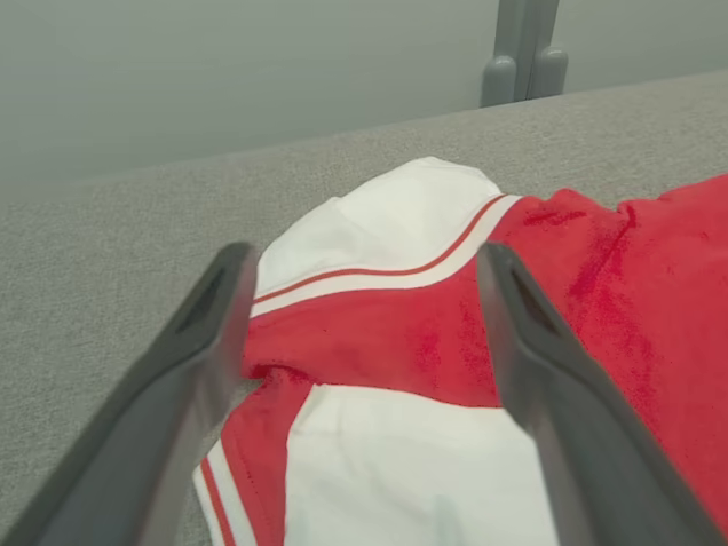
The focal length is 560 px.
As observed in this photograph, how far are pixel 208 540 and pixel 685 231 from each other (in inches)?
10.10

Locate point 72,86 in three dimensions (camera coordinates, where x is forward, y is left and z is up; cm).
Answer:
(57.7, 31.5, 20.2)

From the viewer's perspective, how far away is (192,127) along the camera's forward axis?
2.112 ft

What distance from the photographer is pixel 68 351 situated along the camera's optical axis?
0.261 metres

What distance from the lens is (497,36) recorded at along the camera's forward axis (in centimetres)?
63.8

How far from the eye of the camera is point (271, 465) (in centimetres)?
21.8

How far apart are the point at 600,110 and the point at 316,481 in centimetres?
31.1

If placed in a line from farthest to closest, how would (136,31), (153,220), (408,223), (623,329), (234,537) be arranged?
(136,31), (153,220), (408,223), (623,329), (234,537)

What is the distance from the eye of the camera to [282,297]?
0.246 meters

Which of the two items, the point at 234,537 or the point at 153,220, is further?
the point at 153,220

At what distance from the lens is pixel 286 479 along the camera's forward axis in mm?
215

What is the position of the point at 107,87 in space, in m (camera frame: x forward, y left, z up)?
(0.586, 0.281, 0.203)

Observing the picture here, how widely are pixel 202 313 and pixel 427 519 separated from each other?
0.144 meters

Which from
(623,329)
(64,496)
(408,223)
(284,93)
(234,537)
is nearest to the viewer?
(64,496)

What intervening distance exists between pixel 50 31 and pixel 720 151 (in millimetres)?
589

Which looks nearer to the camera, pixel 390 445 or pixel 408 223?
pixel 390 445

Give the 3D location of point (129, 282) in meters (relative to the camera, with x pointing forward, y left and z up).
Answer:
(0.287, 0.121, -0.005)

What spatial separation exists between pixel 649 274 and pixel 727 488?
9.7 cm

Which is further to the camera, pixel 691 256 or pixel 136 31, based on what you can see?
pixel 136 31

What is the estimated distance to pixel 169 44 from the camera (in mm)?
565

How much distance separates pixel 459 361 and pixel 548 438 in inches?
6.20

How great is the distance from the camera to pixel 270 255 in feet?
0.881

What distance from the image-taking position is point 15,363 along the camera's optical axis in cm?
25.9
